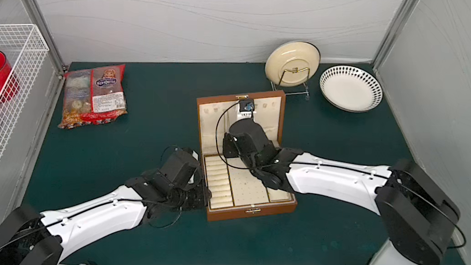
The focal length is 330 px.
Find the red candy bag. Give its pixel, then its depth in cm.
(96, 95), 108.9 cm
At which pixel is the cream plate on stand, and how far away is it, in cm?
(296, 64), 103.7 cm
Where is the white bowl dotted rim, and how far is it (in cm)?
(349, 88), 115.7 cm
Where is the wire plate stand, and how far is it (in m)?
(274, 87), 1.117 m
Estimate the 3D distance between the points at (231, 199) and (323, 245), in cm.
25.4
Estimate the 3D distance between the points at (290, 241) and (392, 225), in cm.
42.0
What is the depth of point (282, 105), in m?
0.89
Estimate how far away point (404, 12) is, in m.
1.07
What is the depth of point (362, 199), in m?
0.52
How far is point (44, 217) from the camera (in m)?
0.47
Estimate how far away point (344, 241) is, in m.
0.84
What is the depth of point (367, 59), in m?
1.27
